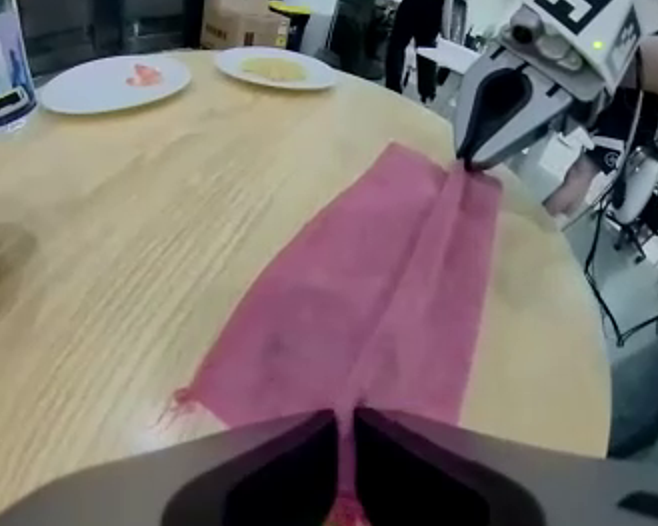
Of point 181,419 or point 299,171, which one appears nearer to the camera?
point 181,419

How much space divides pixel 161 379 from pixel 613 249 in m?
3.106

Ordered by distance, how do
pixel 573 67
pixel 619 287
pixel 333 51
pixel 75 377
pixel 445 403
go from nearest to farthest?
pixel 75 377 → pixel 445 403 → pixel 573 67 → pixel 619 287 → pixel 333 51

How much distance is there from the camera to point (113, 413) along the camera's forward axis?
0.100 m

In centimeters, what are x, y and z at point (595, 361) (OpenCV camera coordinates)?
(19.6, 7.3, 17.1)

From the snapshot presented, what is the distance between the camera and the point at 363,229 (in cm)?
19.4

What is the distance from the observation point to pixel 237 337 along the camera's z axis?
0.132m

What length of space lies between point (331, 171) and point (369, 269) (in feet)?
0.321

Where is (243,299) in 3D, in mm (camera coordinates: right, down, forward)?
(-43, 18, 146)

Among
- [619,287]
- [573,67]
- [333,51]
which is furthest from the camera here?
[333,51]

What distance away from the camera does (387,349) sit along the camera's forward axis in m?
0.145

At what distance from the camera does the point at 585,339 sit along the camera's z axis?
0.183m

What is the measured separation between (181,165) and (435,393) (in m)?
0.216

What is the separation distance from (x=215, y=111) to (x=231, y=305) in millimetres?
206

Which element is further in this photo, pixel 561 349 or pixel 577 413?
pixel 561 349

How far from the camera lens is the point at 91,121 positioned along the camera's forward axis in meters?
0.210

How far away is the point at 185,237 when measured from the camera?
161 mm

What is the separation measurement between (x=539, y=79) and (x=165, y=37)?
3.353 meters

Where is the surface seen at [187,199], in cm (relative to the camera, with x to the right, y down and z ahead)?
(-9.0, -4.0, 17.9)

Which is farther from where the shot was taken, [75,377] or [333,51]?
[333,51]

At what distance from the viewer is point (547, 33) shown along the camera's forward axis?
0.559ft

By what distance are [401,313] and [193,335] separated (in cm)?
10.5

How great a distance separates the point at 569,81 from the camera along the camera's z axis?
176 millimetres
